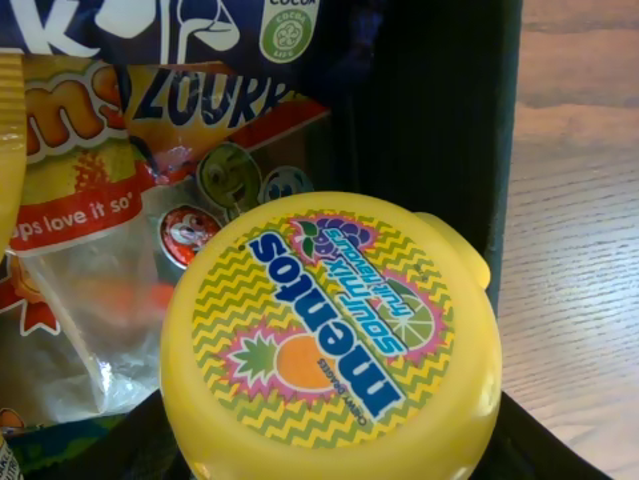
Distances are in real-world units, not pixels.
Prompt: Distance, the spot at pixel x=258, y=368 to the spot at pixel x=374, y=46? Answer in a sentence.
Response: Taking depth into account, the spot at pixel x=258, y=368 and the spot at pixel x=374, y=46 are 75mm apart.

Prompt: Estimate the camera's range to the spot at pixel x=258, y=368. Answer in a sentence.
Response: From the lens, the spot at pixel x=258, y=368 is about 61mm away.

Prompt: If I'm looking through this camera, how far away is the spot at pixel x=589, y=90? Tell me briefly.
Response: The spot at pixel x=589, y=90 sits 165mm from the camera.

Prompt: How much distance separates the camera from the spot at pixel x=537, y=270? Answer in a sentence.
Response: Seen from the camera, the spot at pixel x=537, y=270 lies at a depth of 195mm.

